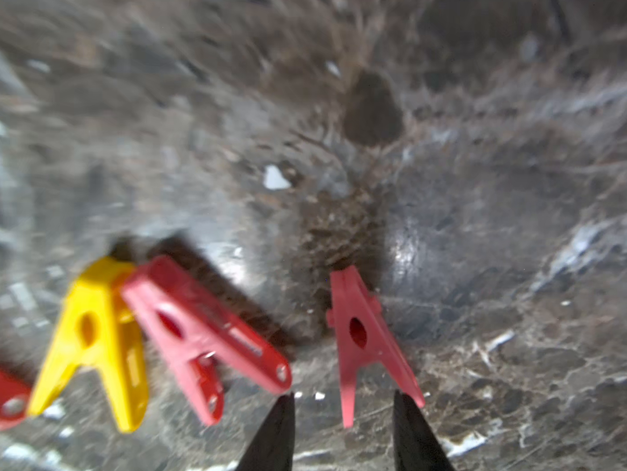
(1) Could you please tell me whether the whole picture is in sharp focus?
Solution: No, parts of the picture are blurry, especially toward the left and top.
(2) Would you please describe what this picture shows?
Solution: Red and yellow plastic clothespins lie on a dark, marbled stone-like surface, with two dark gripper fingers visible at the bottom edge.
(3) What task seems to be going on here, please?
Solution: The gripper appears to be getting ready to pick up a red clothespin.
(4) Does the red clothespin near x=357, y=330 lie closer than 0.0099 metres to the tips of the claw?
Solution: Nope.
